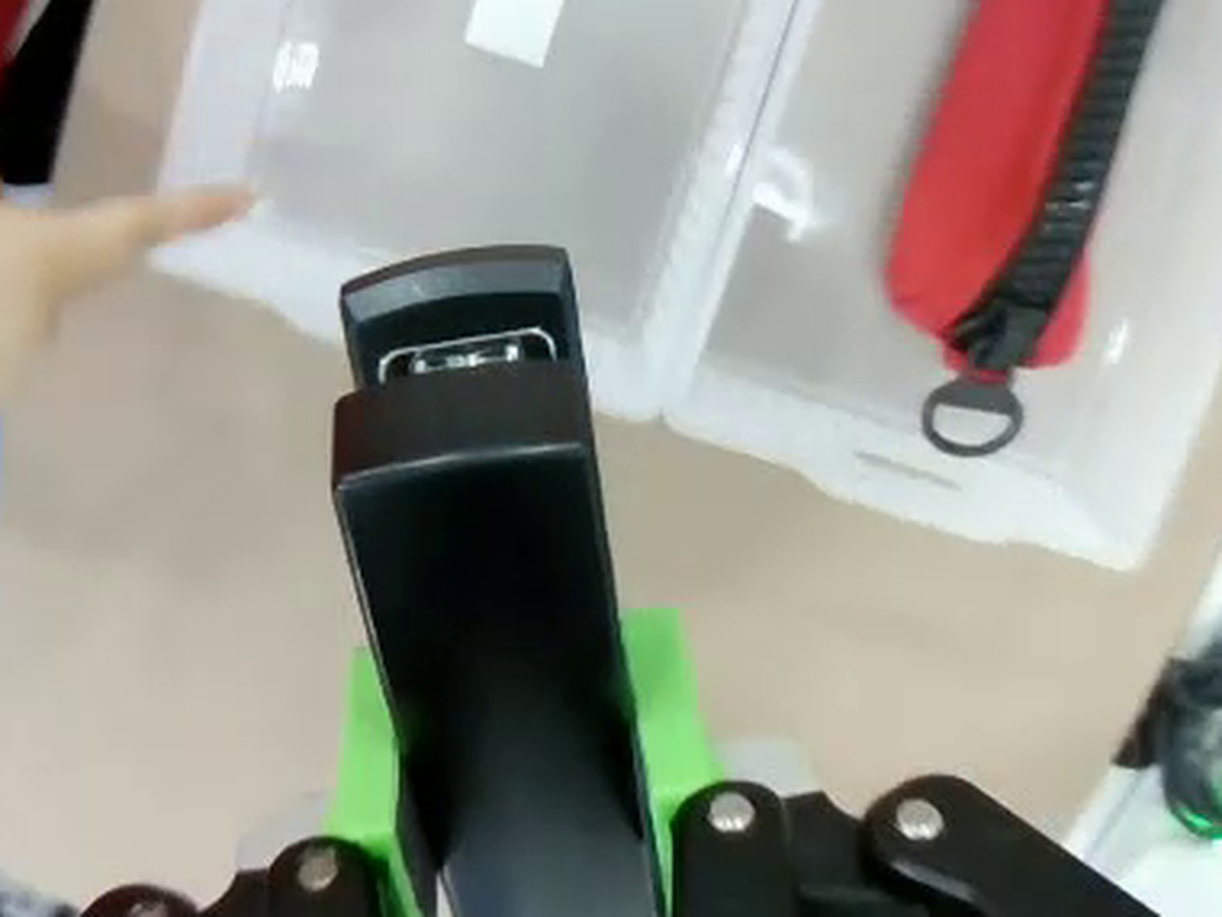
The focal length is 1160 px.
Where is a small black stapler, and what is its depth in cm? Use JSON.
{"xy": [487, 609], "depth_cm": 12.1}
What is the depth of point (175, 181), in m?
0.491
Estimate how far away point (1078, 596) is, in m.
0.515
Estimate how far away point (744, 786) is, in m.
0.110
